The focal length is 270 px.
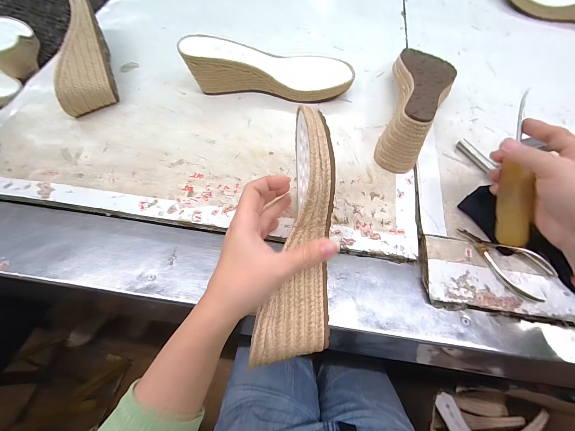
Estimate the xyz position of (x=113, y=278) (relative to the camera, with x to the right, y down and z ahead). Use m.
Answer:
(-0.204, 0.074, 0.318)

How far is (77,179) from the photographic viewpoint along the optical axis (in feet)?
1.190

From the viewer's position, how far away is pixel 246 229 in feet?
0.763

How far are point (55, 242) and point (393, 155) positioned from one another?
44.4 centimetres

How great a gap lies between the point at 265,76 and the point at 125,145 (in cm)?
23.0

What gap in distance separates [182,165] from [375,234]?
271mm

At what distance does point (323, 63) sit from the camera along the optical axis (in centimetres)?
42.1

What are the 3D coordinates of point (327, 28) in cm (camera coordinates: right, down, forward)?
(7.9, -36.6, 53.2)

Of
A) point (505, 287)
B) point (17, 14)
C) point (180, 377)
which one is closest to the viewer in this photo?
point (180, 377)

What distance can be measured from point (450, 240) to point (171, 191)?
13.64 inches

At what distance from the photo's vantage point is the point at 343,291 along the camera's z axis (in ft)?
1.001

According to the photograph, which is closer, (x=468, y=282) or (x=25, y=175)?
(x=468, y=282)

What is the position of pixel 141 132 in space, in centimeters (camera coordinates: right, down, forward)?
(-21.8, -12.4, 40.5)

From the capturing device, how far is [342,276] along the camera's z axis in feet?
1.029

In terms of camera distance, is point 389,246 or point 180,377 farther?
point 389,246

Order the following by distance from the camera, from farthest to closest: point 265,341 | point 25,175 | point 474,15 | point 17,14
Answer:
1. point 17,14
2. point 474,15
3. point 25,175
4. point 265,341

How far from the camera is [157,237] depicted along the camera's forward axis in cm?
34.4

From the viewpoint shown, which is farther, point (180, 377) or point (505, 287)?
point (505, 287)

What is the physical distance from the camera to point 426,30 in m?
0.531

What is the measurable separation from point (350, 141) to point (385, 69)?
18.5 centimetres

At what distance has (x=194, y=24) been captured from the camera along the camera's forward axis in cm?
56.3

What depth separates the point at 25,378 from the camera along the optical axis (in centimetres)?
89.1

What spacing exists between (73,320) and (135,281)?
3.091 feet
